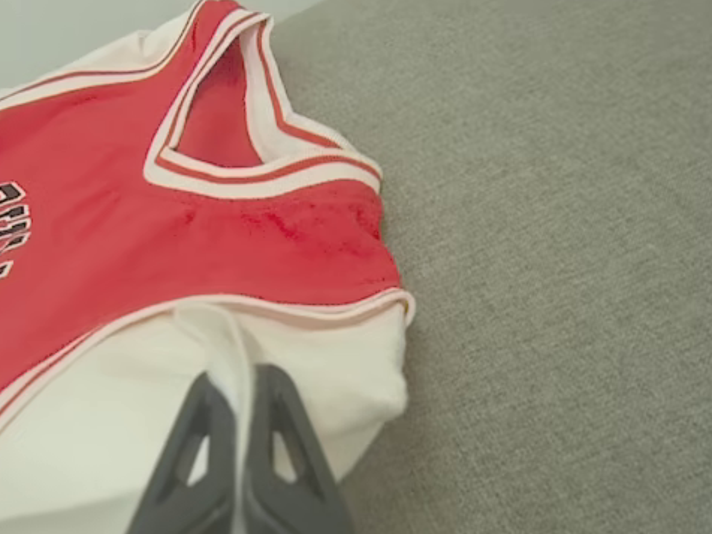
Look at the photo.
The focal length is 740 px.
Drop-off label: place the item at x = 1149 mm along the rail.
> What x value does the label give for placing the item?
1149 mm
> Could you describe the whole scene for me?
A red top with white and red striped trim and white fabric at the shoulders lies on a plain grey textured surface. Part of some dark lettering shows at the left edge. A dark two-fingered gripper reaches in from the bottom, over the white fabric.
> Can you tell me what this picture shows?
A dark gripper is at a red and white jersey-style garment lying on a grey fabric surface.
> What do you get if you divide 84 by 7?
12
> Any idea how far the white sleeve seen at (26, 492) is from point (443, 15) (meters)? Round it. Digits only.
0.29
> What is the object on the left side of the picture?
It is a red and white jersey-style top with striped trim.
